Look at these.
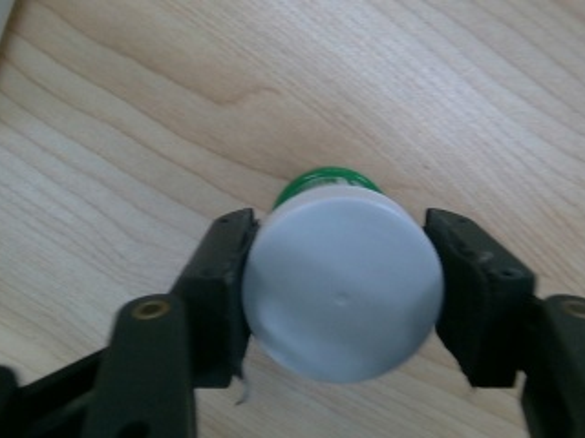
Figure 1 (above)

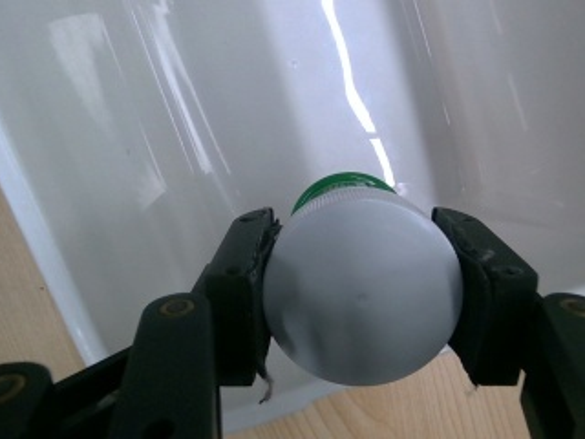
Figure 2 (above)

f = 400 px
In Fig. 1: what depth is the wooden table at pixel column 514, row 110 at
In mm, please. 119
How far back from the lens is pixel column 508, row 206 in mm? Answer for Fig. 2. 231
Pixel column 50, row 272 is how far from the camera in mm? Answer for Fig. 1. 139
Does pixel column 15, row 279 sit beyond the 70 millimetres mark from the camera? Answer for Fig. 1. yes
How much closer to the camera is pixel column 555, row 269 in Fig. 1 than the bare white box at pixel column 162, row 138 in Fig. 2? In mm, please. 99
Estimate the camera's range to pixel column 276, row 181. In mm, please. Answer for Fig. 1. 128
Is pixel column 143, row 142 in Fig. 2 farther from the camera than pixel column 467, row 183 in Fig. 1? yes
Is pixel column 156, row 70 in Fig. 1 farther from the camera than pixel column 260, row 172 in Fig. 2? no
